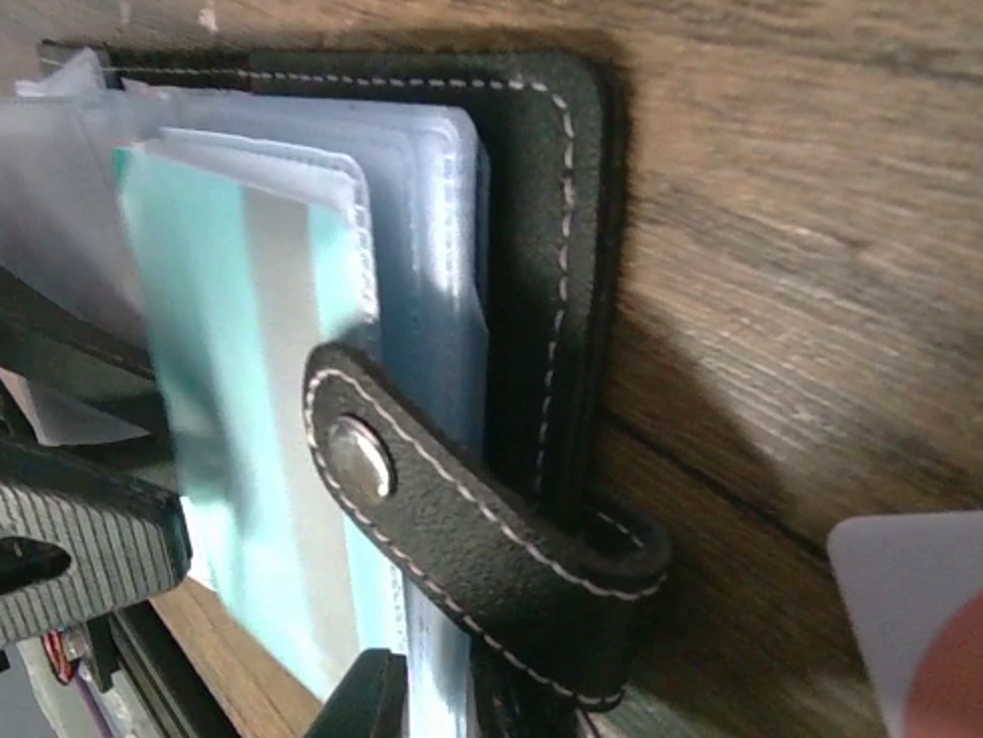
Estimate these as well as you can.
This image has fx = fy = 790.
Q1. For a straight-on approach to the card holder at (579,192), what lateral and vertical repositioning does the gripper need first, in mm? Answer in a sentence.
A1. You point straight at the card holder at (579,192) after moving 12 mm right and 60 mm up.

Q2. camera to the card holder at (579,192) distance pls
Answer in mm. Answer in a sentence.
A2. The camera sees the card holder at (579,192) at a depth of 69 mm.

